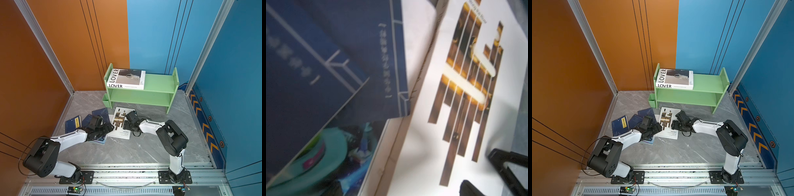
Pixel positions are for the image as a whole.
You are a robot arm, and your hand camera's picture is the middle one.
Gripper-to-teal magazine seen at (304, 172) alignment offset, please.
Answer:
Left: 6.2 centimetres, up: 1.8 centimetres.
